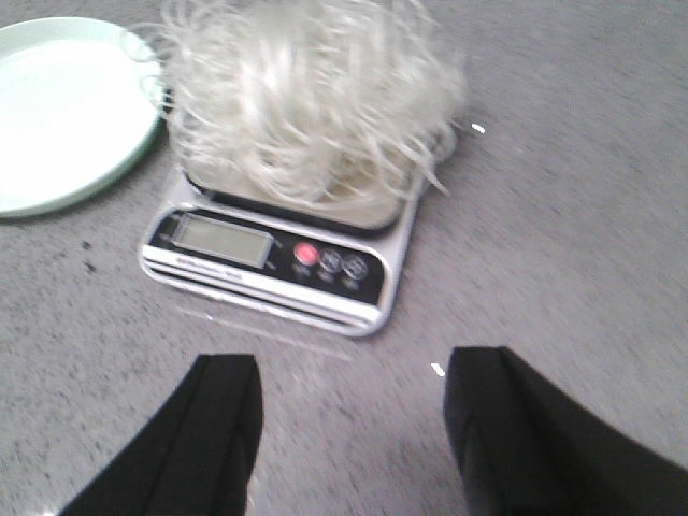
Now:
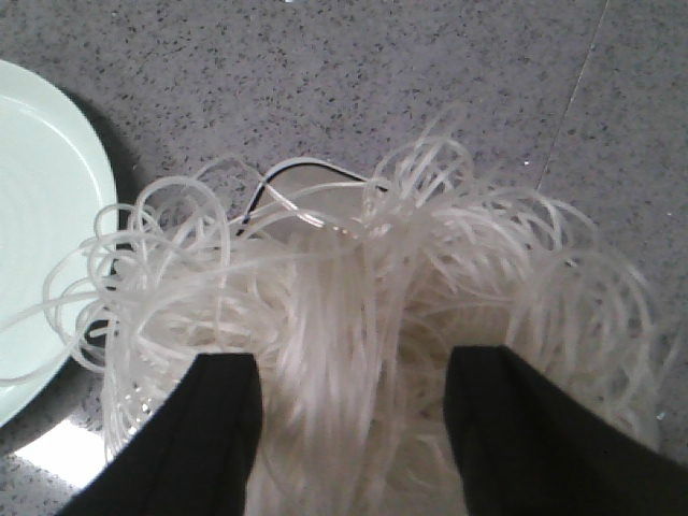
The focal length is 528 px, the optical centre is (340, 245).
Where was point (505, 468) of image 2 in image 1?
on the gripper
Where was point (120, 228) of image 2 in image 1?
[166, 100]
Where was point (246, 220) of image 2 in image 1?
hidden
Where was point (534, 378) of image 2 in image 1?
on the gripper
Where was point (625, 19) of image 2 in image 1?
out of view
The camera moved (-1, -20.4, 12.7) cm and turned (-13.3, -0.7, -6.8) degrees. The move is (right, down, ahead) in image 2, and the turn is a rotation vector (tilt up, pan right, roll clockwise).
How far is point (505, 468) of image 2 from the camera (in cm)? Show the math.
Match in image 1: it moves with the camera, so can't triangulate
Depth by eye ≈ 7.9 cm
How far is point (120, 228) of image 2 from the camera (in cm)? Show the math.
Match in image 1: (166, 100)
Lens distortion: small
Without the rotation = (166, 100) rotated by (13.3, 0.7, 6.8) degrees = (183, -65)
Disparity in y = -65 − 228 = -293 px
Pixels from centre = -65 − 245 = -310 px
Depth = (focal length × move down − pixels from centre × move ahead) / disparity = (528 × (-20.4) − (-310) × 12.7) / (-293) = (-10771.2 − (-3937)) / (-293) = -6834.2 / (-293) = 23.3 cm
